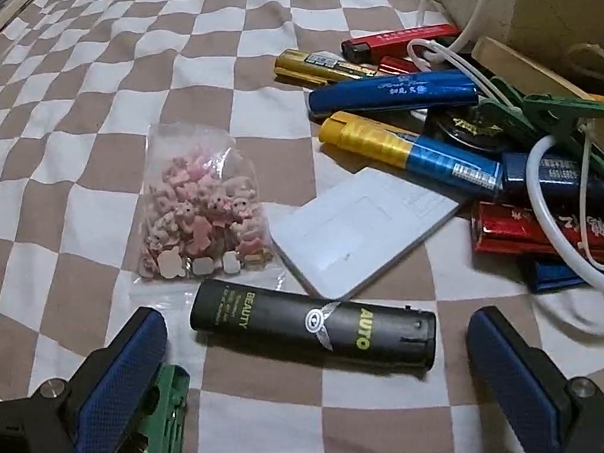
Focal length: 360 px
Please estimate how far the black lighter at column 371, row 333 lies from the green clothespin at column 162, row 427. Report lengths in mm. Just the number.
71
What is the distance between the camera and the black lighter in mm? Just the number.
103
the black lighter, width
Report lengths in mm. Just the number.
17
How far into the scene is the green clothespin at column 162, row 427, counting from the camera in mm? Just the number.
88
